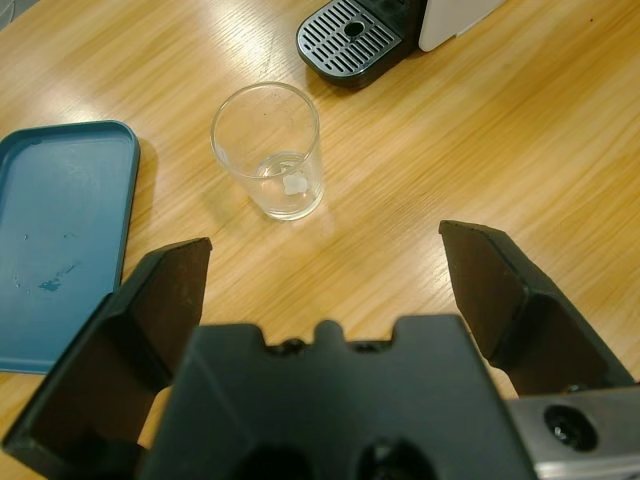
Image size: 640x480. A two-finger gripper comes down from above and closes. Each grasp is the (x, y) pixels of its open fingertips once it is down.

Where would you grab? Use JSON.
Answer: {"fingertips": [[217, 175], [328, 126]]}

